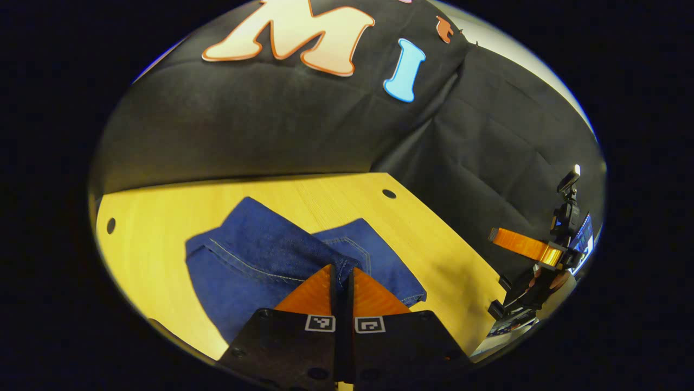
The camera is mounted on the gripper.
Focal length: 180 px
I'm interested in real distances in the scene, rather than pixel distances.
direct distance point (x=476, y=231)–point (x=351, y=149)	77 cm
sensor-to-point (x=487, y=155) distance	59 cm
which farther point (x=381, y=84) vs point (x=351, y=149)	point (x=351, y=149)
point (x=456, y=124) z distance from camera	65 cm
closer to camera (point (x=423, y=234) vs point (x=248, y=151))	point (x=248, y=151)
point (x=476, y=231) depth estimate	70 cm
